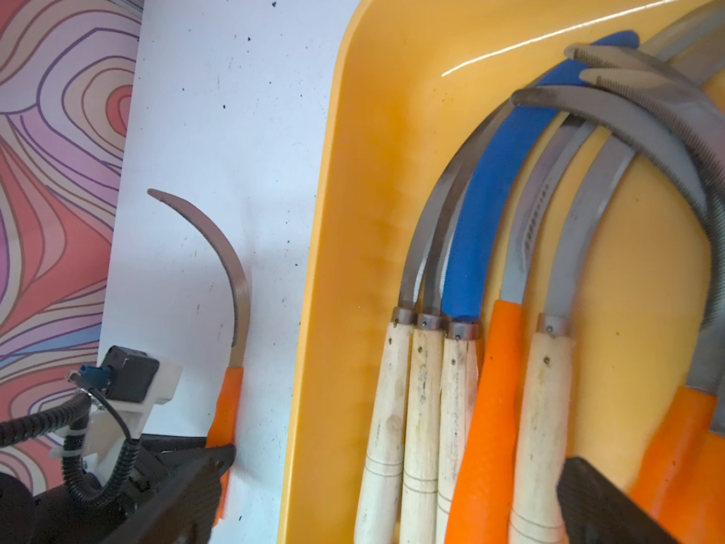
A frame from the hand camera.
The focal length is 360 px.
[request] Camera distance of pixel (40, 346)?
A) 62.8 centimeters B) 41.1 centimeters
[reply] A) 62.8 centimeters
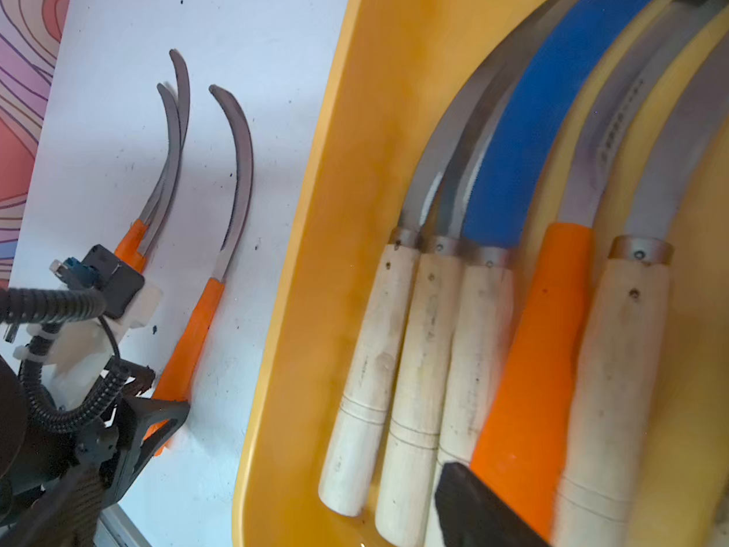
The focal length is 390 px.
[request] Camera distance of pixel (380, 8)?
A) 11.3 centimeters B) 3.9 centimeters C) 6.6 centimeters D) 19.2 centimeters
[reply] D) 19.2 centimeters
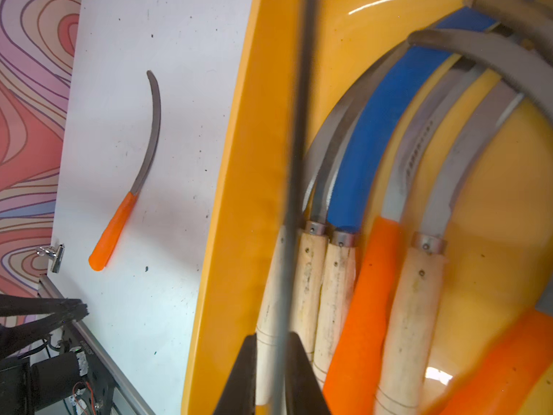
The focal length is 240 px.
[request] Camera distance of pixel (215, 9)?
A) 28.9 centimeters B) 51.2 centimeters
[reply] A) 28.9 centimeters
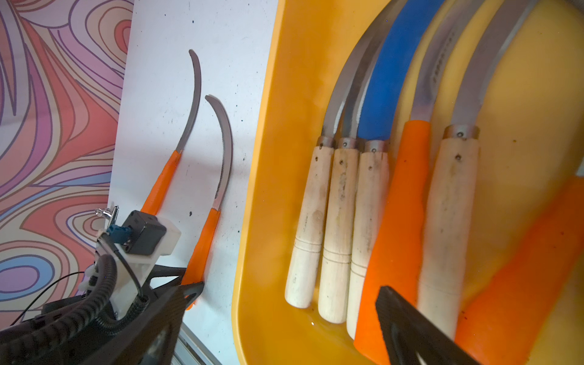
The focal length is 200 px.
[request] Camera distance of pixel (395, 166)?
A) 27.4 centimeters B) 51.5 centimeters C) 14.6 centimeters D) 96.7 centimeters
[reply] C) 14.6 centimeters
